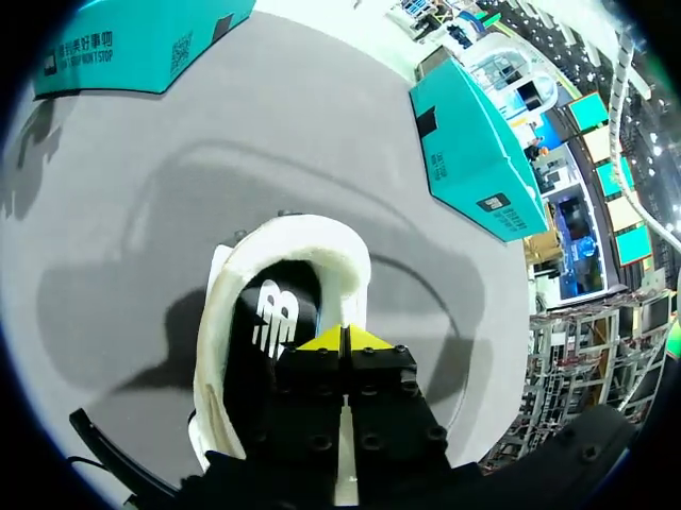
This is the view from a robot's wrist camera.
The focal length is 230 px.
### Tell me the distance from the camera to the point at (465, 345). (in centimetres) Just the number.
30.7

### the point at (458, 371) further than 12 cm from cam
yes

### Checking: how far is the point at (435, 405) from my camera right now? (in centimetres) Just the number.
24.5

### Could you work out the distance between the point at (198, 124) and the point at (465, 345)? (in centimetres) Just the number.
47.2

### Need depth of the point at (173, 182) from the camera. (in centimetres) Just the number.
14.9

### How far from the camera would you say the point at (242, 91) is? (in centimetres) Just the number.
20.3

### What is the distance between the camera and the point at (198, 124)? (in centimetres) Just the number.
16.9

